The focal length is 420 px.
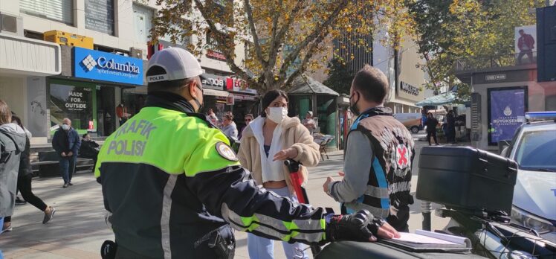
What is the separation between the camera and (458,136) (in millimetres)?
28266

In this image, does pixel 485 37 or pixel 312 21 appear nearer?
pixel 312 21

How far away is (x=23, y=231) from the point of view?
6242 mm

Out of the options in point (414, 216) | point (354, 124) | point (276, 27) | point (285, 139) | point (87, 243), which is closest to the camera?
point (354, 124)

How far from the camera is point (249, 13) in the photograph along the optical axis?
39.5 ft

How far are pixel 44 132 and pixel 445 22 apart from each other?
2350cm

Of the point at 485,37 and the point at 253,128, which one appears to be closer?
the point at 253,128

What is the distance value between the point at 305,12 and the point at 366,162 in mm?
11370

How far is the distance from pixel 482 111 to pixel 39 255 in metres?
16.0

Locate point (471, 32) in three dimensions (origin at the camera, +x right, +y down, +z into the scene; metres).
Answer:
(10.35, -5.19, 22.56)

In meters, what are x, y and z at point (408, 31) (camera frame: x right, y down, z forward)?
(4.53, -3.40, 14.66)

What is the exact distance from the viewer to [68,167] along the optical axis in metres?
10.4

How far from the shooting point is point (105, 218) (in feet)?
6.61

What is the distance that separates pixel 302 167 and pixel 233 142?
72 centimetres

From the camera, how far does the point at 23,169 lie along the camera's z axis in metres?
6.45

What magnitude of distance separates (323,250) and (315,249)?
11 centimetres

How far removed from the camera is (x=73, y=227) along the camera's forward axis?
649 centimetres

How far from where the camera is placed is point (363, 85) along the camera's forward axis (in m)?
2.64

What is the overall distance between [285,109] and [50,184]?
363 inches

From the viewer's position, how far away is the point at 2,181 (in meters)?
4.52

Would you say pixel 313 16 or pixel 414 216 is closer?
pixel 414 216

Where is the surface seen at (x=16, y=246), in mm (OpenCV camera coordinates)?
(-3406, 1526, 5500)

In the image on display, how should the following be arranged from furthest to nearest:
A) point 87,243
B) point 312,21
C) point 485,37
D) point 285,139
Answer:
point 485,37 > point 312,21 > point 87,243 > point 285,139
